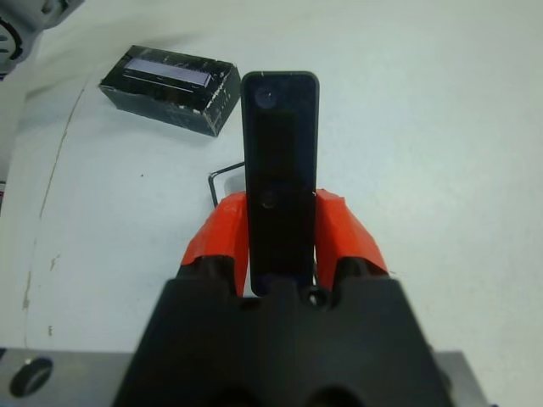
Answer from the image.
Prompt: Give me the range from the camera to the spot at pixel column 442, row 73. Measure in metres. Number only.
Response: 0.194

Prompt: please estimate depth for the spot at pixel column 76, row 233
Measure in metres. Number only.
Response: 0.189

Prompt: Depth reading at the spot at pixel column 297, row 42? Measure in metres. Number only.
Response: 0.226

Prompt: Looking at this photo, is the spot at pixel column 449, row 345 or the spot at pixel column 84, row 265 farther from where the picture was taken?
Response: spot at pixel column 84, row 265

